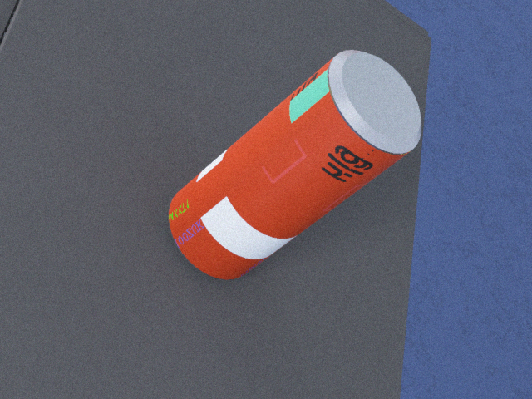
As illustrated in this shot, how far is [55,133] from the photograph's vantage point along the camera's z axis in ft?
1.984

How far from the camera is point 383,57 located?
811 mm

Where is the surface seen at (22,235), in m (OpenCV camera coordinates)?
(-0.109, 0.016, 0.563)

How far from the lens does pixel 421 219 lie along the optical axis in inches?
128.79

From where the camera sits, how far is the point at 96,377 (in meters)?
0.550

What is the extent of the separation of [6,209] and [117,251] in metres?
0.058

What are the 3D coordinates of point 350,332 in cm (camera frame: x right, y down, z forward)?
(4.5, 7.0, 66.4)

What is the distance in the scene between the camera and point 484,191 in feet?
11.527

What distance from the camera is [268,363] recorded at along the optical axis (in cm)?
61.7

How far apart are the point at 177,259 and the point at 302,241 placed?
89 mm

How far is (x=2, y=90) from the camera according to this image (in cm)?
59.7

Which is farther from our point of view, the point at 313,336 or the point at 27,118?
the point at 313,336

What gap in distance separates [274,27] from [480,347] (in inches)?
98.76

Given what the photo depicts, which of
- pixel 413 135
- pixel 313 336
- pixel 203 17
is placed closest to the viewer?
pixel 413 135

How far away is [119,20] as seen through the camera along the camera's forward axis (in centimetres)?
67.2

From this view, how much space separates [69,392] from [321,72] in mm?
175

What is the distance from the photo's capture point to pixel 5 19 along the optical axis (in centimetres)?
63.4

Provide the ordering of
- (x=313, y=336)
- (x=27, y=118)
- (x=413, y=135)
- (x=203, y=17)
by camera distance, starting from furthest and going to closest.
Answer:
(x=203, y=17)
(x=313, y=336)
(x=27, y=118)
(x=413, y=135)

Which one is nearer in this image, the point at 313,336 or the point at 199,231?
the point at 199,231

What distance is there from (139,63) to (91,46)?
1.15 inches

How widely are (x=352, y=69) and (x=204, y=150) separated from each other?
14.2 centimetres

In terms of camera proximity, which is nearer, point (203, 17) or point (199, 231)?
point (199, 231)

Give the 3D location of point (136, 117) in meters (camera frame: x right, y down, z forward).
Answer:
(-0.066, -0.042, 0.644)
